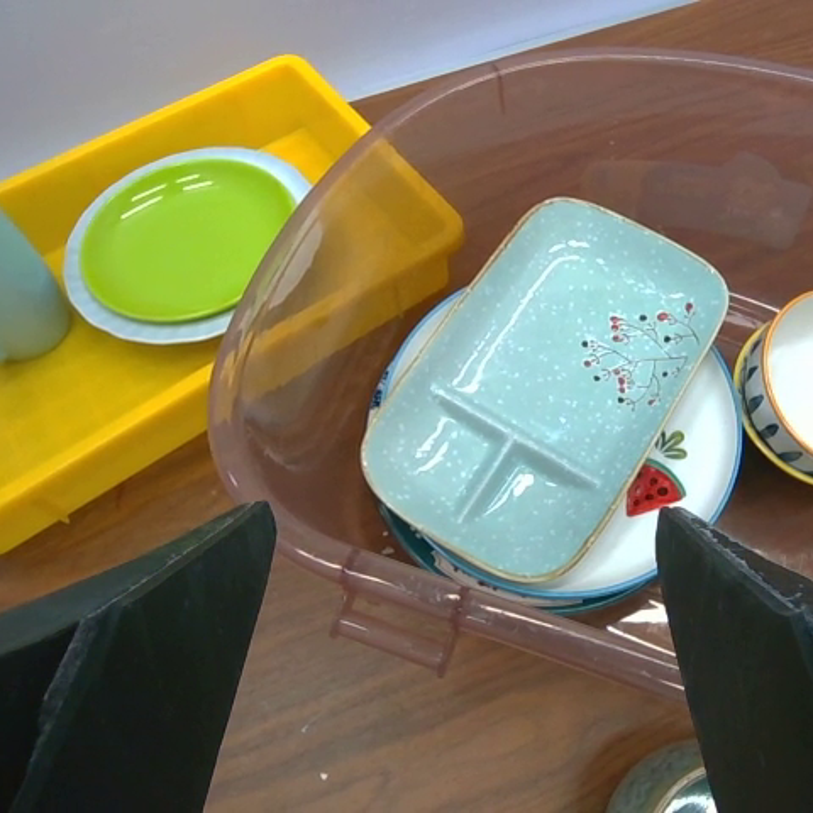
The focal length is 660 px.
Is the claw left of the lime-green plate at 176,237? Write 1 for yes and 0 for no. 0
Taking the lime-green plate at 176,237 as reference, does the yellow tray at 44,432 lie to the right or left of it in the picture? left
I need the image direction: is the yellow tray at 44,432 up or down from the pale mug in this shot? down
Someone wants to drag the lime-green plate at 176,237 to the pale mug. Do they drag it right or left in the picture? left
